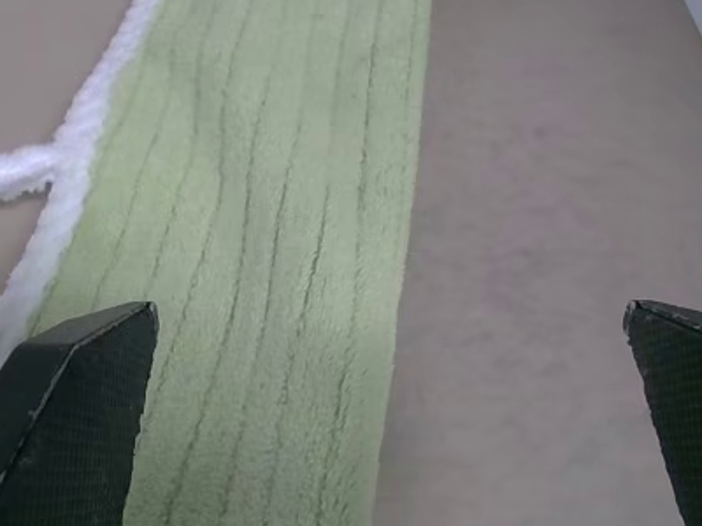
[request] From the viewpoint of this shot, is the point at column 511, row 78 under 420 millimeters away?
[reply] yes
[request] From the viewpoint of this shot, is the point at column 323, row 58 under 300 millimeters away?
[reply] yes
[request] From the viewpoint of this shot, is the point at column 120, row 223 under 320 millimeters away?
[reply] yes
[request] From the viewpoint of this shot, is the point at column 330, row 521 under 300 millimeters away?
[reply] yes
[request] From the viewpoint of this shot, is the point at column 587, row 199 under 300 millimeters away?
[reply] yes
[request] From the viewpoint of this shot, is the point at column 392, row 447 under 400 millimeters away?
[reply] yes
